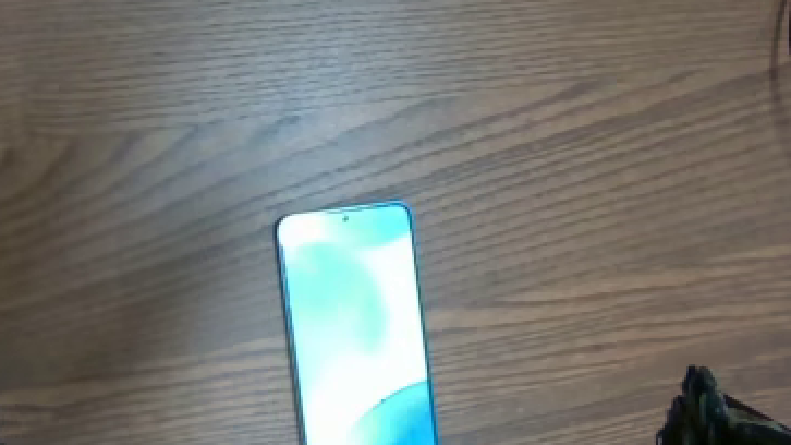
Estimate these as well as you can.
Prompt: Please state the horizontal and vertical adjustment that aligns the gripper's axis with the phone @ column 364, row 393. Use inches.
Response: 0.6 in to the right, 8.3 in down.

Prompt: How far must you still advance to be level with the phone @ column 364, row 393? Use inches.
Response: 8.9 in.

